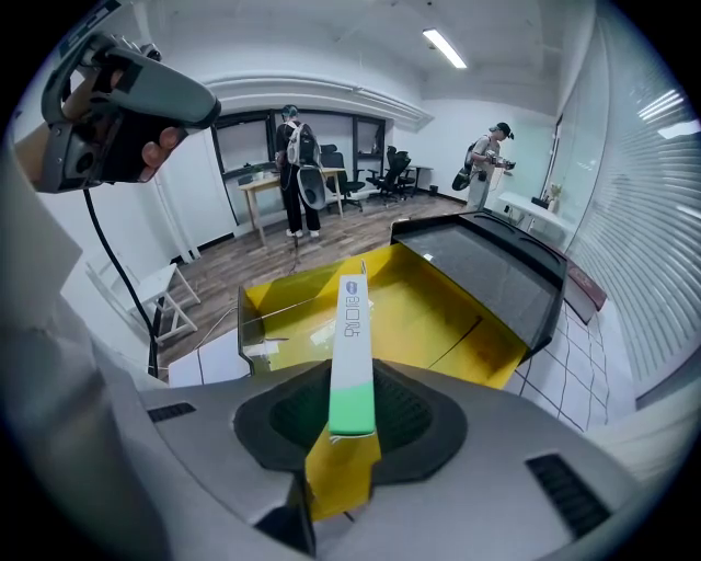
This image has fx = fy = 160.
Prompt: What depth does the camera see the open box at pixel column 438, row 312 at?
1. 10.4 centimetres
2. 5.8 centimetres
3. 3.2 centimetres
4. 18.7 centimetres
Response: 4

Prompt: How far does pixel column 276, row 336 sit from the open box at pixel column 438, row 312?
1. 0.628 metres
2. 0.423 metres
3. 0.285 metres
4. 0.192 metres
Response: 4

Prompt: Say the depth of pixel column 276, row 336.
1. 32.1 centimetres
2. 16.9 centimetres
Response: 2

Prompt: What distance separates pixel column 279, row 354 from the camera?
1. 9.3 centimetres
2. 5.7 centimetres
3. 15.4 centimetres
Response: 3

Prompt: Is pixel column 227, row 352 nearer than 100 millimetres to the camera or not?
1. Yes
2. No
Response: 2

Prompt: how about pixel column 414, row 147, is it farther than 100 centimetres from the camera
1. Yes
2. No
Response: 1

